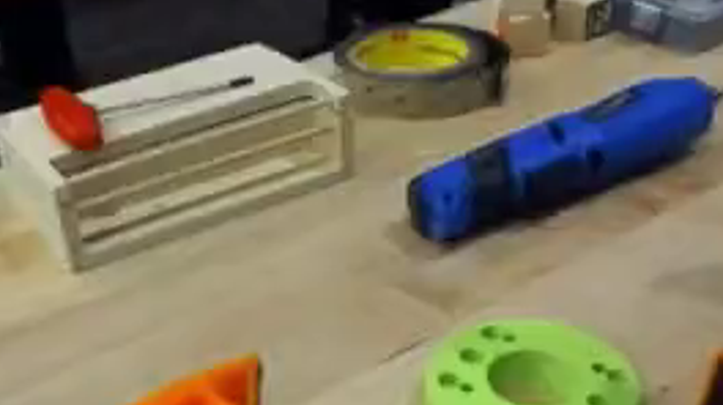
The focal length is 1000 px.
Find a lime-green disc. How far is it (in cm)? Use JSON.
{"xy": [535, 403], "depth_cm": 43.2}
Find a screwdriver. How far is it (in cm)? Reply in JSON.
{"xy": [72, 116], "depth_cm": 54.9}
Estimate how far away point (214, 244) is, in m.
0.556
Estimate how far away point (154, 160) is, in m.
0.541
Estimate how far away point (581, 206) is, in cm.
55.6
